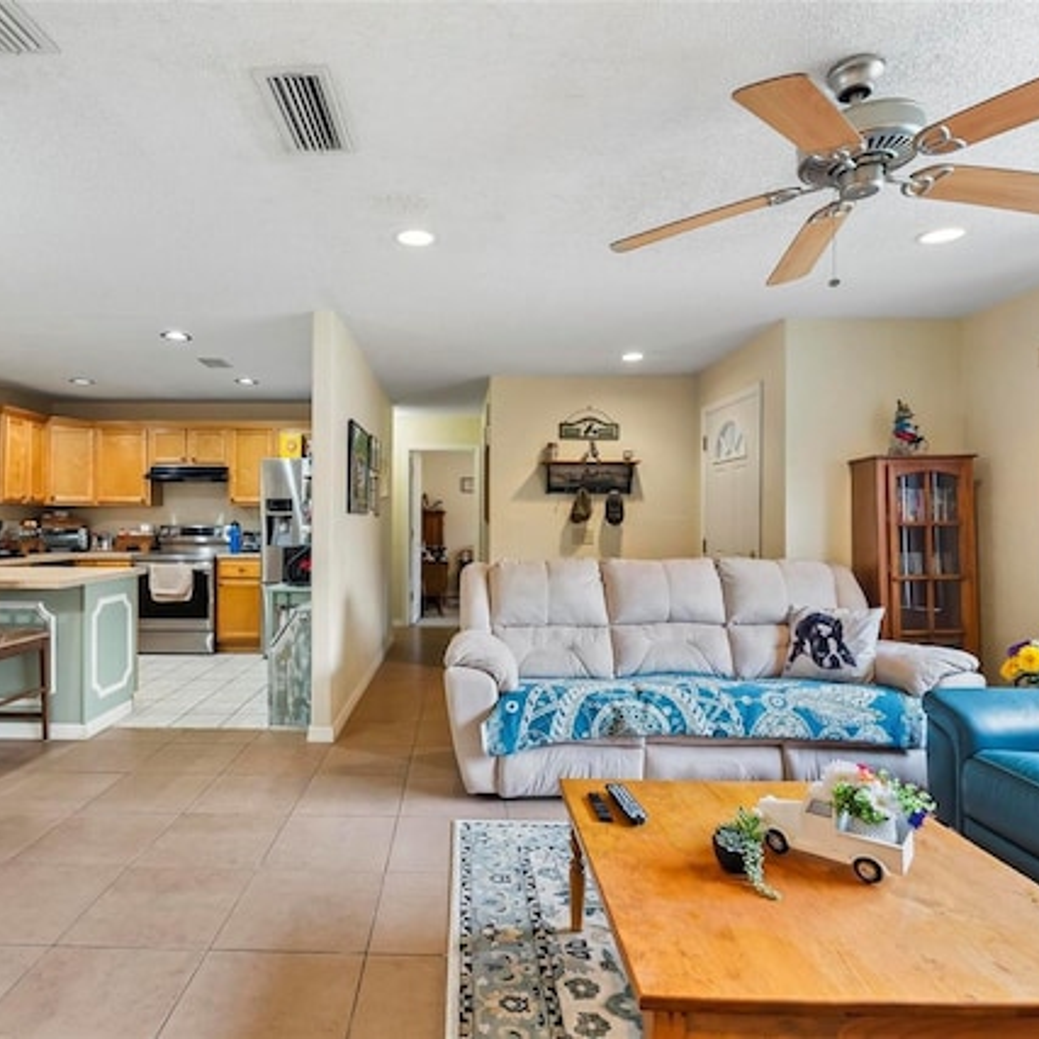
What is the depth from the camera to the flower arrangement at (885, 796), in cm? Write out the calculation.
Opposite edges: (828, 791), (934, 805)
Real size across the view ≈ 23.5 cm
Size in pixels = sqrt((934 - 828)^2 + (805 - 791)^2) = 107 px
Focal length ≈ 690 px
Distance = focal length * real size / size in pixels = 690 * 23.5 / 107 = 151.5 cm
